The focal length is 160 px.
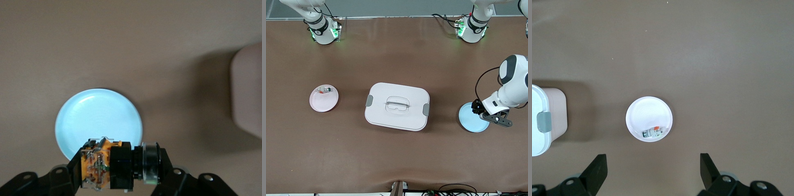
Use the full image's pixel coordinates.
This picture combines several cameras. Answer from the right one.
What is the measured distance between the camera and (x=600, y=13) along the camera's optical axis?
1.950 feet

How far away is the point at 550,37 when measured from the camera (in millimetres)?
611

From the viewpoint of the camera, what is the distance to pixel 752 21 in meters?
0.58

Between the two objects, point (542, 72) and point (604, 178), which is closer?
point (604, 178)

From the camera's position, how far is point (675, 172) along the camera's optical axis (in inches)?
26.24

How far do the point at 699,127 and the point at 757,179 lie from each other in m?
0.34

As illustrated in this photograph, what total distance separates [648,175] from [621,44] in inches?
21.56

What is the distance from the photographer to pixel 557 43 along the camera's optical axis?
61.3 cm

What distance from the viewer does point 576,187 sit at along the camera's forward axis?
0.10 meters

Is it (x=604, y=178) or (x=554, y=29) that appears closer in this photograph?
(x=604, y=178)

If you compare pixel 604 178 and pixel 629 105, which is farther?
pixel 629 105

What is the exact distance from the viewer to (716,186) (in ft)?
0.32

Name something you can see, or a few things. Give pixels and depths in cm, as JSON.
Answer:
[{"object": "pink plate", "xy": [647, 111], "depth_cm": 63.0}]

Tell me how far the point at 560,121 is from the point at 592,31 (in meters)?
0.36

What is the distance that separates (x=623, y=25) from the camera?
597 millimetres

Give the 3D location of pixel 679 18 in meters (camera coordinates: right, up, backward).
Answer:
(0.057, 0.298, -0.588)

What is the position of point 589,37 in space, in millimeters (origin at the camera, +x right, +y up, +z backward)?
(-287, 237, -607)

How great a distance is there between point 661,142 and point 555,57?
0.54m
